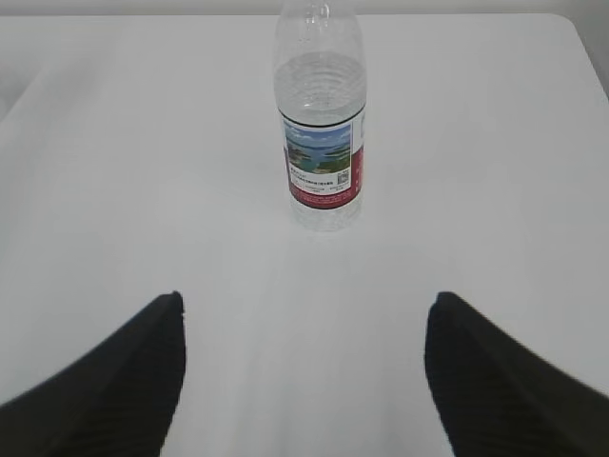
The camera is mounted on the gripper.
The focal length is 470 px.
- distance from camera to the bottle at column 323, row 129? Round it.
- It's 31 cm away.
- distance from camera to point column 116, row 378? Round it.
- It's 8 cm away.
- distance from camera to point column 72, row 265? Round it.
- It's 40 cm away.
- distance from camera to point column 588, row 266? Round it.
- It's 37 cm away.
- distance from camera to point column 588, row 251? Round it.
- It's 38 cm away.
